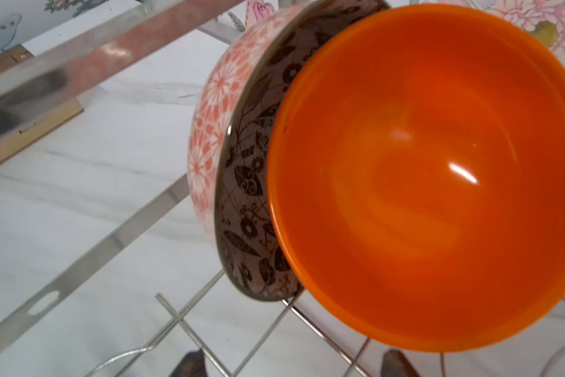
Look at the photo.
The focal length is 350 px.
Input: What's the left-right, up-down, front-back correction to get the jaws on the floral bowl at pixel column 261, row 62?
Output: Left: 0.9 centimetres; up: 7.0 centimetres; forward: 3.4 centimetres.
Input: The glossy orange bowl at pixel column 437, row 159 is the target. How far do I shift sideways and vertically to align?
Output: Right: 5.8 centimetres; up: 2.8 centimetres.
Input: How far ahead along the tool axis is the glossy orange bowl at pixel column 437, row 159 from the TCP?
Output: 6.8 centimetres.
